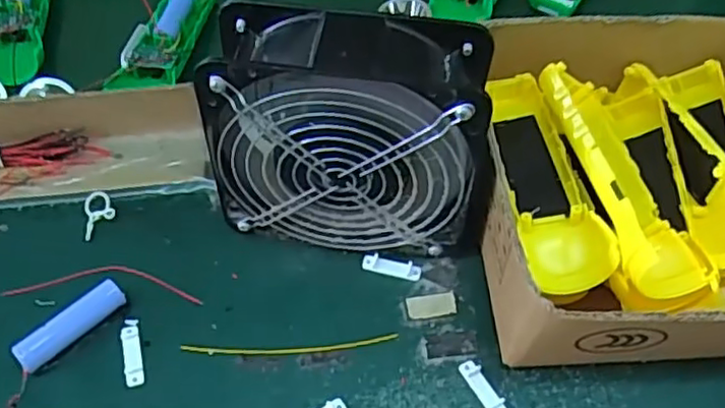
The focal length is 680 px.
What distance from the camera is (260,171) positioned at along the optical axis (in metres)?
0.390

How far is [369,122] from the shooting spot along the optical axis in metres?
0.349

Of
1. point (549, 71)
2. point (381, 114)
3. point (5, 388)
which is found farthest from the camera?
point (549, 71)

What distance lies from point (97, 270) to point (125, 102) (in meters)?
0.128

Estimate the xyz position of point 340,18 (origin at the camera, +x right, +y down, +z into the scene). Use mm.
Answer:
(-12, -96, 353)

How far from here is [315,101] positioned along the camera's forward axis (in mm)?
347

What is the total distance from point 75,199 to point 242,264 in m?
0.131

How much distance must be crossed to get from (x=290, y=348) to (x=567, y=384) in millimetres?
163

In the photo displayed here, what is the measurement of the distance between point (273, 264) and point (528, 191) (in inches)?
7.12

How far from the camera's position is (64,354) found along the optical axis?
392 mm

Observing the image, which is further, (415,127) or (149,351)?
(149,351)

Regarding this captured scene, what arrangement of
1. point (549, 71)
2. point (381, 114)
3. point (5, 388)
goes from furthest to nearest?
point (549, 71), point (5, 388), point (381, 114)

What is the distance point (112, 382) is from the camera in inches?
15.25

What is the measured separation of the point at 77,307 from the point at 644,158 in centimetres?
37.2

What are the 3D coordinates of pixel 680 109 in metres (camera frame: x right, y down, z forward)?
(0.203, -0.061, 0.438)

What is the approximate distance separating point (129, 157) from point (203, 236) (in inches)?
3.58

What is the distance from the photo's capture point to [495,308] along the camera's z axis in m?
0.408

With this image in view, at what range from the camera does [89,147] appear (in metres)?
0.483

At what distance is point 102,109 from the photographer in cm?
48.5

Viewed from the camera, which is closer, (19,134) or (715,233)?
(715,233)

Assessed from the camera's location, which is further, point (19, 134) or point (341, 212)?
point (19, 134)

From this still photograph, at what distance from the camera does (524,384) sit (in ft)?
1.291

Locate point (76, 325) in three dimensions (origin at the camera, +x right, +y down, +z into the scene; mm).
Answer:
(-168, 71, 396)
